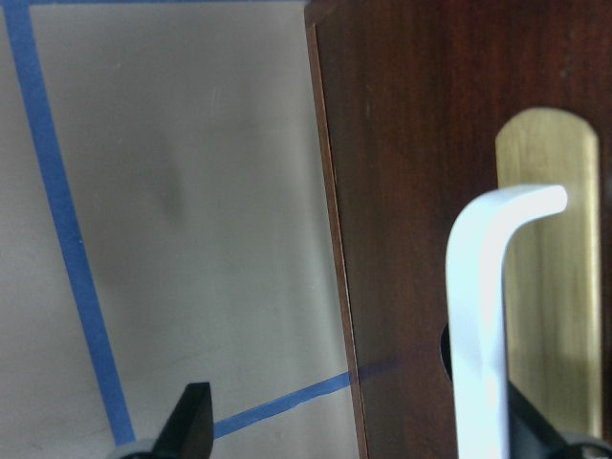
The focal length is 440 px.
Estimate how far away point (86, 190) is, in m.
0.22
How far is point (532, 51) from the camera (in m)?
0.13
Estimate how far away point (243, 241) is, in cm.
25.6
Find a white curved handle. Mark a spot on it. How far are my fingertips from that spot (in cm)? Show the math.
Where the fingertips would meet: pixel (342, 390), depth ≈ 16.0 cm
White curved handle: pixel (485, 227), depth ≈ 11.5 cm
Ahead = object depth - fingertip depth = 11.5 - 16.0 = -4.5 cm
Right of the fingertips ≈ 3.3 cm
Down from the fingertips ≈ -5.9 cm
Distance = √(ahead² + right² + down²) = √((-4.5)² + 3.3² + (-5.9)²) = 8.1 cm
